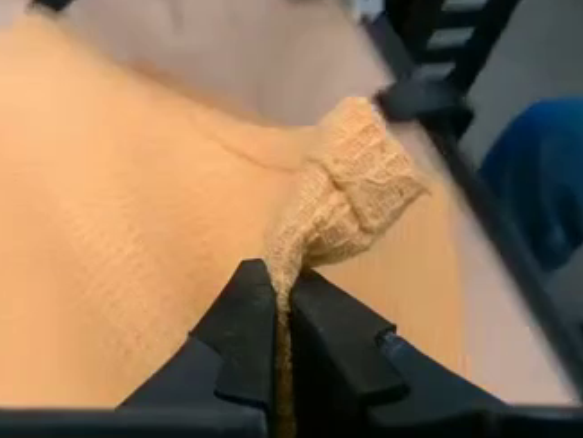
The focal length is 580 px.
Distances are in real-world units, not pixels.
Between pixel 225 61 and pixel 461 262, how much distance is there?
0.184m

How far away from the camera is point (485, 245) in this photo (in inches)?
12.18

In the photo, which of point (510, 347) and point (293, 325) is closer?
point (293, 325)

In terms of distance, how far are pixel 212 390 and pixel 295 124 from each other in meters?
0.285

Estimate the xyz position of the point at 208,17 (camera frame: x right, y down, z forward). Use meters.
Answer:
(-0.056, -0.137, 0.384)

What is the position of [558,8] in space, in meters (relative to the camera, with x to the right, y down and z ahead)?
(0.859, -0.687, 1.973)

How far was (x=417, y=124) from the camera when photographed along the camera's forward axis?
1.160 feet

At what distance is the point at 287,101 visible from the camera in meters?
0.348

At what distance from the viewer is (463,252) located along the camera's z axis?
0.999 ft

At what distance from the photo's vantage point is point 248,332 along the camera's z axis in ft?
0.251

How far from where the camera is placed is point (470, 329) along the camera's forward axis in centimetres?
27.8

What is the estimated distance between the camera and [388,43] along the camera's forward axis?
39.8cm

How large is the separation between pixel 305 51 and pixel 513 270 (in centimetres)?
18.4

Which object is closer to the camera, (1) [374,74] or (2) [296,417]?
(2) [296,417]

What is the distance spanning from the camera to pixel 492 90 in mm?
1669

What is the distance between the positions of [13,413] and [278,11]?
15.65 inches

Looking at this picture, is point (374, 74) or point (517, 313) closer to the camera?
point (517, 313)

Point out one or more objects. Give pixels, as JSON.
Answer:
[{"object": "towel", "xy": [330, 219]}]
